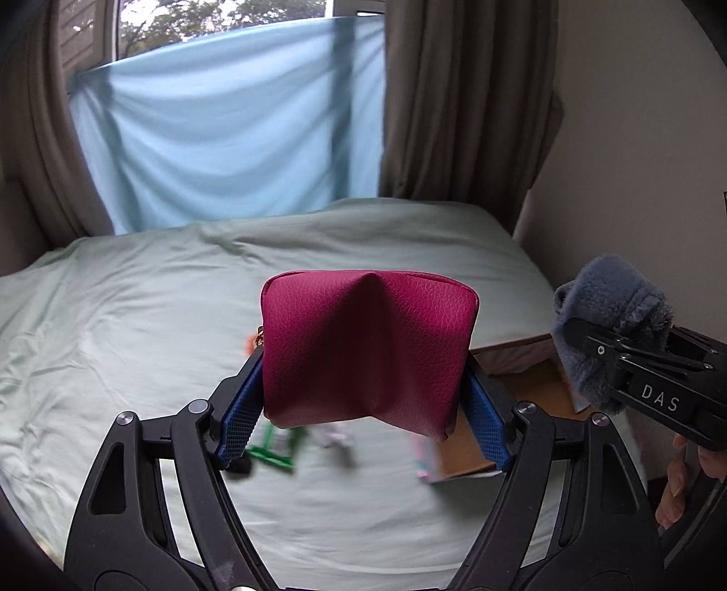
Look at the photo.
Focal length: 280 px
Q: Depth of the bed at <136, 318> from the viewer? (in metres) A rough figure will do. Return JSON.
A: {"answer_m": 0.43}
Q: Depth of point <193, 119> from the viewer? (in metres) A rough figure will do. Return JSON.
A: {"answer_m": 0.62}
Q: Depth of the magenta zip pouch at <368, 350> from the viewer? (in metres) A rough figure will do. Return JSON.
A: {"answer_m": 0.09}
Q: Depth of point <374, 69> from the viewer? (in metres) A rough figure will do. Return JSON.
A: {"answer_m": 0.65}
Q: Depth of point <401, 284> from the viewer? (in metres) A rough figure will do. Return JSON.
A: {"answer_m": 0.09}
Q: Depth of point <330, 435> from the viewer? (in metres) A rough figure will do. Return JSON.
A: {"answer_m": 0.34}
